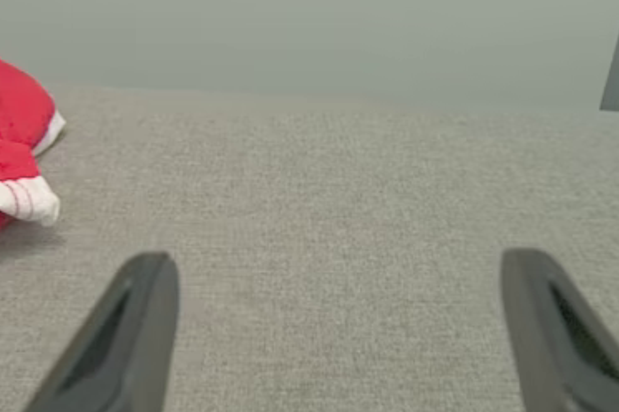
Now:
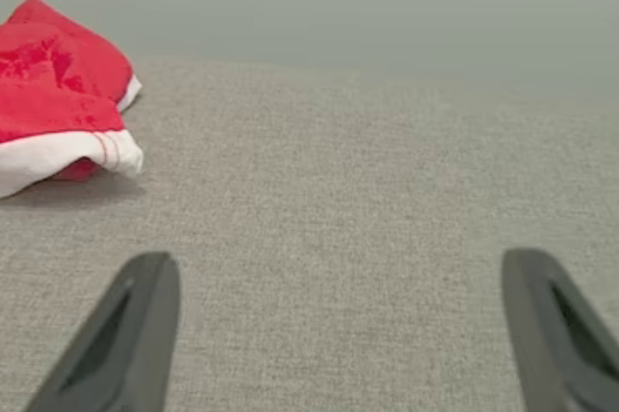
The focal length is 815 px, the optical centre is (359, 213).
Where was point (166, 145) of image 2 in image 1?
[90, 187]
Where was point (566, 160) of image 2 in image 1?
[509, 184]
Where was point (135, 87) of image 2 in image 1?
[57, 124]
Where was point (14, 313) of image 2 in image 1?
out of view
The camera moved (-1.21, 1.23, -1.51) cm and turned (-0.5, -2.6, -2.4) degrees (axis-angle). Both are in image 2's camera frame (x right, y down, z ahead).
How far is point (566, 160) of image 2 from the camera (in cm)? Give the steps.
Match in image 1: (509, 184)
Lens distortion: small
With the camera's turn undone = (509, 184) rotated by (0.5, 2.6, 2.4) degrees = (549, 184)
Disparity in y = 184 - 160 = 24 px
Pixels from centre = 184 - 213 = -29 px
Depth = (focal length · move down - pixels from centre · move ahead) / disparity = (815 · 1.23 - (-29) · (-1.51)) / 24 = (1002.45 - 43.79) / 24 = 958.66 / 24 = 39.9 cm
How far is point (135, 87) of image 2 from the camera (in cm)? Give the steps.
Match in image 1: (57, 124)
Lens distortion: small
With the camera's turn undone = (57, 124) rotated by (0.5, 2.6, 2.4) degrees = (102, 107)
Disparity in x = 102 - 135 = -33 px
Pixels from centre = 102 - 359 = -257 px
Depth = (focal length · move right - pixels from centre · move ahead) / disparity = (815 · (-1.21) - (-257) · (-1.51)) / (-33) = (-986.15 - 388.07) / (-33) = -1374.22 / (-33) = 41.6 cm
